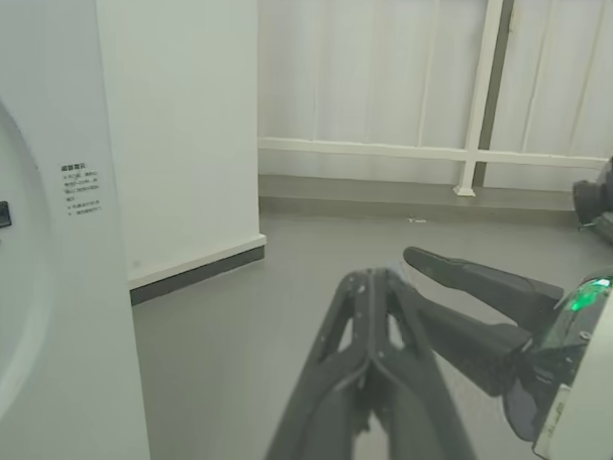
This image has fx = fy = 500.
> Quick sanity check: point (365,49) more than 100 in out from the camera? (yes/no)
No.
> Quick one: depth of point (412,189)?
Estimated at 1.95 m.
